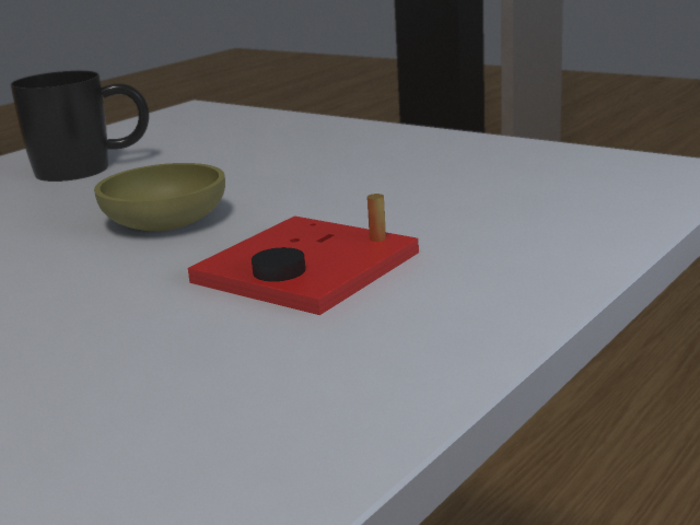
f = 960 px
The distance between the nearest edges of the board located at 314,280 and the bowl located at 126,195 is 2.3 in.
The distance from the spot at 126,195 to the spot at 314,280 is 9.6 in.
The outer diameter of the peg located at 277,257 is 1.3 in.
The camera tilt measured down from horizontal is 22 degrees.
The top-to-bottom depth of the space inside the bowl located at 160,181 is 1.1 in.
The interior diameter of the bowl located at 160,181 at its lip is 3.6 in.
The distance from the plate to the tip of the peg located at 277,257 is 0.4 in.
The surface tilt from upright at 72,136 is 3 degrees.
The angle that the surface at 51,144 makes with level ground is 86 degrees.
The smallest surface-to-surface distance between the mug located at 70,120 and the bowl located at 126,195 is 4.6 in.
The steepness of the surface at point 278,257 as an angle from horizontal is 0 degrees.
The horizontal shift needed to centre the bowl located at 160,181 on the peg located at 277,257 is 6.9 in.
